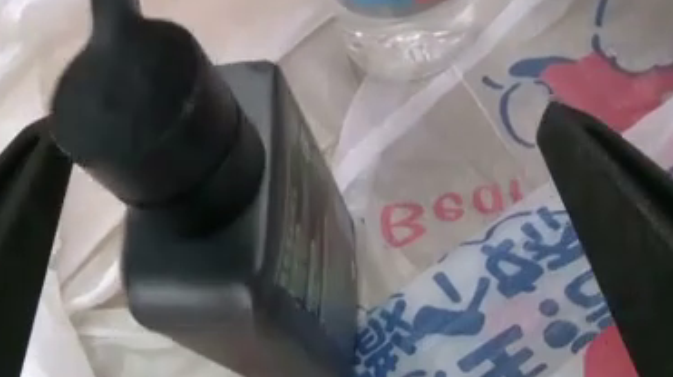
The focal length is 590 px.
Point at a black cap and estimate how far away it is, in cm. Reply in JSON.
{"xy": [153, 125], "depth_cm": 10.0}
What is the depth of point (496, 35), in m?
0.240
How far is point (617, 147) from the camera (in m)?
0.101
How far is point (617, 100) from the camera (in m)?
0.215
